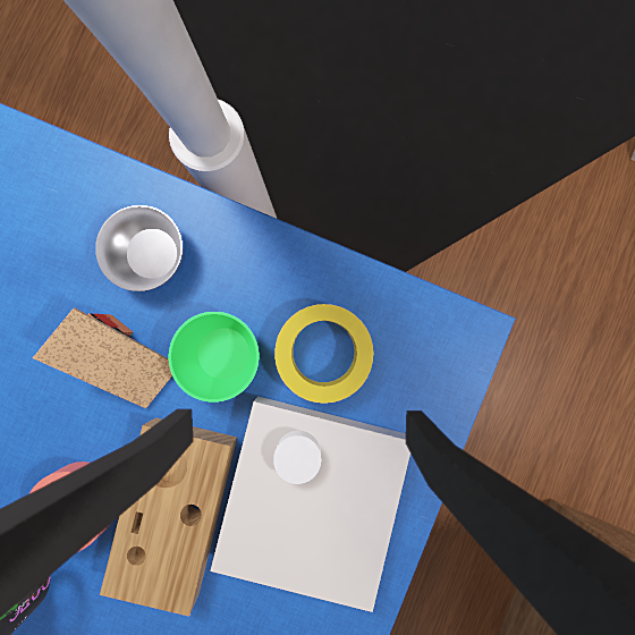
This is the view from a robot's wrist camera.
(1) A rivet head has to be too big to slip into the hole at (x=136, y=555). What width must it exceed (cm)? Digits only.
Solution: 2.1
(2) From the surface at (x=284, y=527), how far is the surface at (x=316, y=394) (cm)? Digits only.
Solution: 15.5
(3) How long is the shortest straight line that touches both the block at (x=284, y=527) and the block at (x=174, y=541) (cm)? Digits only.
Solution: 1.0
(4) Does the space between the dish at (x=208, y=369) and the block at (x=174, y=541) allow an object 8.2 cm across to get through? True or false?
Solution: False
